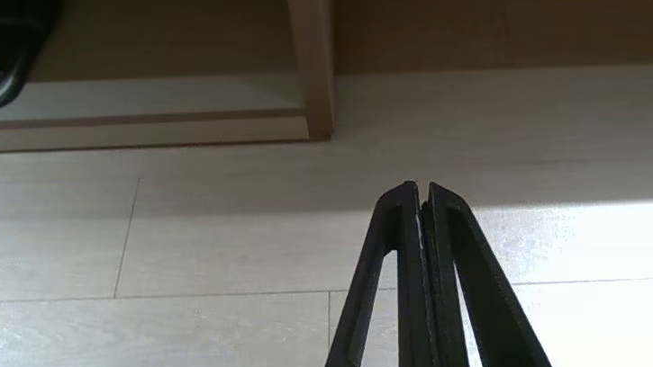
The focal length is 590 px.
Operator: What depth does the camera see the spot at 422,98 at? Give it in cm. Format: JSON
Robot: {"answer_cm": 94.2}
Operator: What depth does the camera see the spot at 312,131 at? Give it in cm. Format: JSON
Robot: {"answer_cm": 89.3}
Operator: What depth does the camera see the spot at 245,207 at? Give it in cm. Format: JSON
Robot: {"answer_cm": 85.9}
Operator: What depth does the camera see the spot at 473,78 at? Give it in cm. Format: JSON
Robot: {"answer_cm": 95.6}
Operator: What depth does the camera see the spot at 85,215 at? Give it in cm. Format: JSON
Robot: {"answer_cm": 87.4}
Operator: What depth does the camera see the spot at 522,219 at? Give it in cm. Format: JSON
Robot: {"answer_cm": 80.6}
